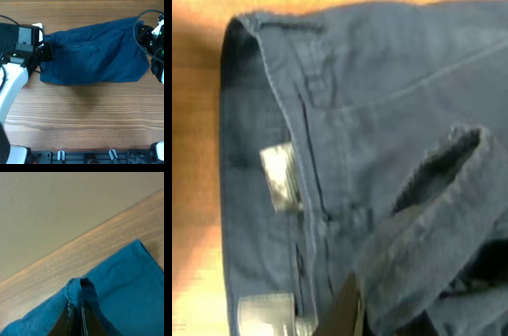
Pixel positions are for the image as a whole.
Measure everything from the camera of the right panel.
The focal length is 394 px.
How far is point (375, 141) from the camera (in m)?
0.252
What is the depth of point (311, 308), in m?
0.223
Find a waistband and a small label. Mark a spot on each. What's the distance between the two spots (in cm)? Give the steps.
Waistband: at (253, 115), depth: about 24.0 cm
Small label: at (277, 170), depth: about 23.6 cm
Offset in the image plane: about 3.7 cm
Depth offset = 24.0 - 23.6 = 0.4 cm
Total distance = sqrt(offset in the image plane^2 + depth offset^2) = sqrt(3.7^2 + 0.4^2) = 3.7 cm
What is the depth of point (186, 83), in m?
0.236
